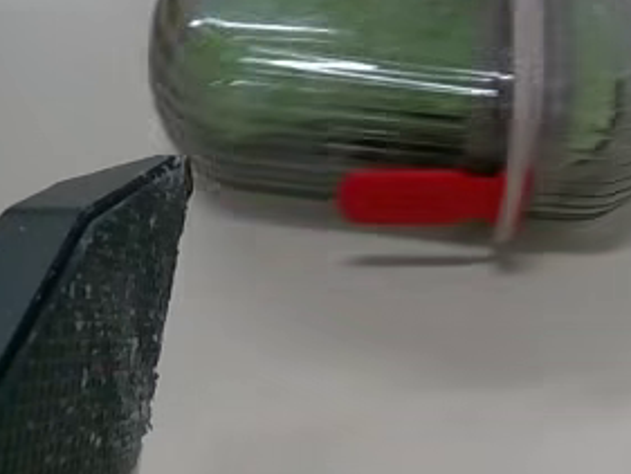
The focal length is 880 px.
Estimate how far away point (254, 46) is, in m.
0.160
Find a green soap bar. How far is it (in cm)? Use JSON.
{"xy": [333, 64], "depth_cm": 15.8}
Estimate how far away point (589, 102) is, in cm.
15.8
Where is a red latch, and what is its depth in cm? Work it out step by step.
Location: (418, 194)
Edges: (337, 197), (501, 197)
Size in the image = 501 - 337 = 164 px
Physical size ~ 3.0 cm
Distance = focal length * physical size / size in the image = 880 * 3.0 / 164 = 16.1 cm
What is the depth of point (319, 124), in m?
0.158
